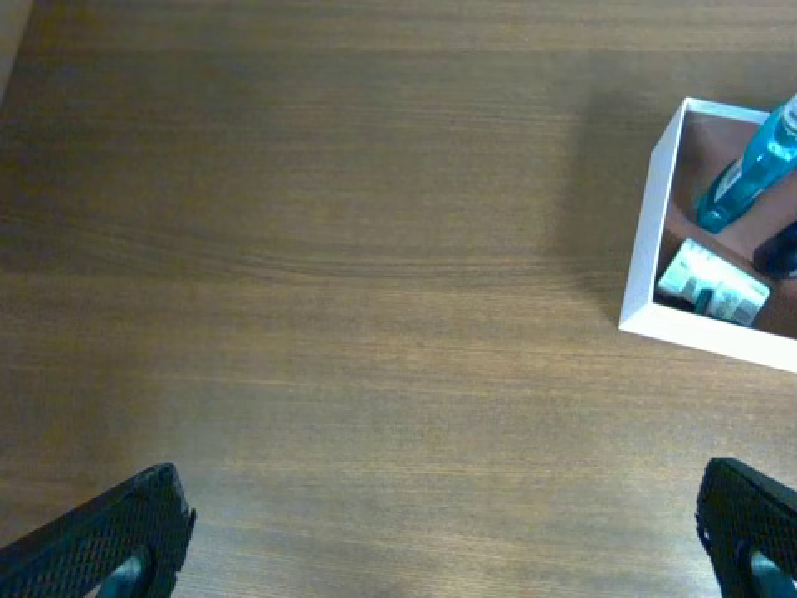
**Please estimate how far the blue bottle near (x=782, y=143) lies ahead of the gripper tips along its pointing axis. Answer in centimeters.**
33.8 centimeters

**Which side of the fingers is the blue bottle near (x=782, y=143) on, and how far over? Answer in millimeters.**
Right 246 millimeters

